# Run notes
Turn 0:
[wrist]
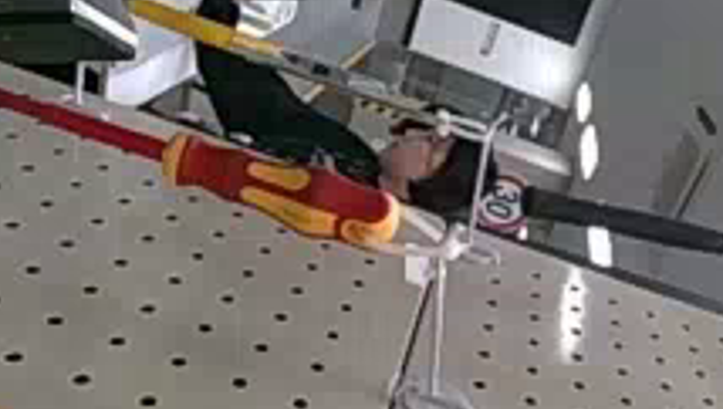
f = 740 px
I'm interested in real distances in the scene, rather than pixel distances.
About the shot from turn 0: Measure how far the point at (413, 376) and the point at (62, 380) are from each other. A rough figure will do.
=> 6 in
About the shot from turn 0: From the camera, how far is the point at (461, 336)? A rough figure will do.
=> 16 in
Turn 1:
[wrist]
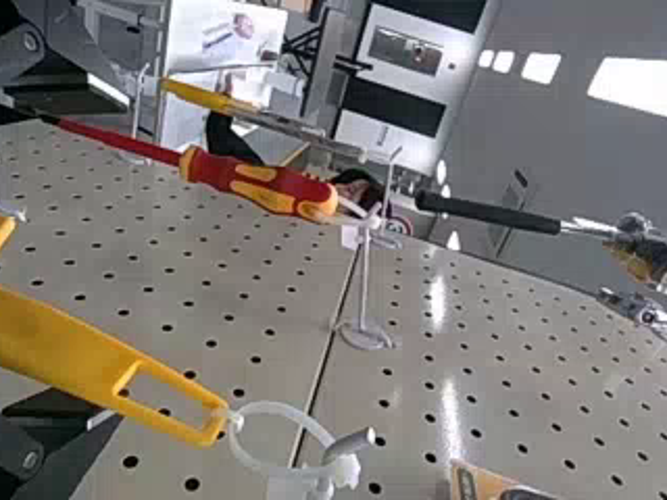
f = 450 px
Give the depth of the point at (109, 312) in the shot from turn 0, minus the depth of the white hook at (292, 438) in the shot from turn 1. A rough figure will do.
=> 5 in
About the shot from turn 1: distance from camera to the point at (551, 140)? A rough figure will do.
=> 128 in
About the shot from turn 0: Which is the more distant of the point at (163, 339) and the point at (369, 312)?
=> the point at (369, 312)
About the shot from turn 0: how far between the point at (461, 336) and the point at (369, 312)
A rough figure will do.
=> 2 in
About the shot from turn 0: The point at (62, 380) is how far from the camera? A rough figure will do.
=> 13 in
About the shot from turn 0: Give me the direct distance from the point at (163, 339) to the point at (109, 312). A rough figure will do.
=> 1 in
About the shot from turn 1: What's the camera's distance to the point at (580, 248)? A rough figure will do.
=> 110 in
